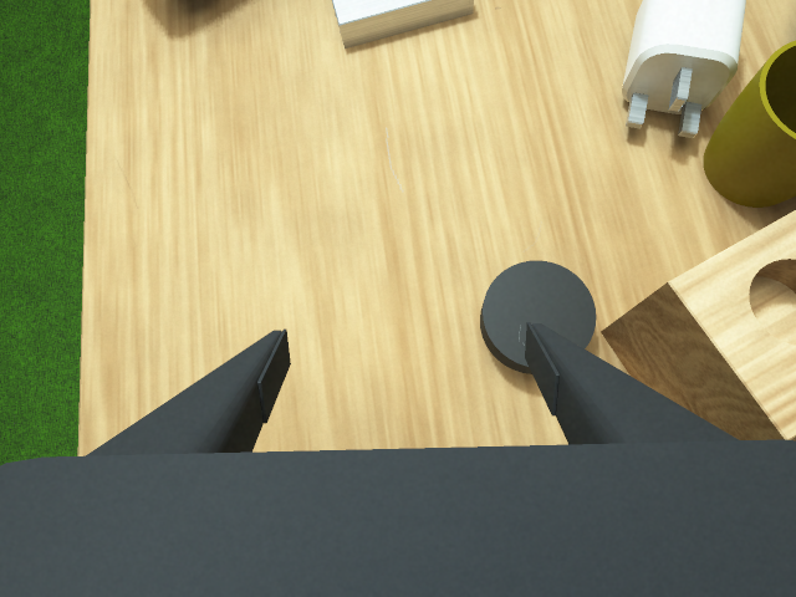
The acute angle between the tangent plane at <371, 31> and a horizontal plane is 90 degrees.
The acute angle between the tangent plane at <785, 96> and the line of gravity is 4 degrees.
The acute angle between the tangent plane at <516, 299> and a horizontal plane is 0 degrees.
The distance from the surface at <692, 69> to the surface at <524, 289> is 11.0 cm.
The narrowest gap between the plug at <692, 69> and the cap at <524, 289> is 7.4 cm.
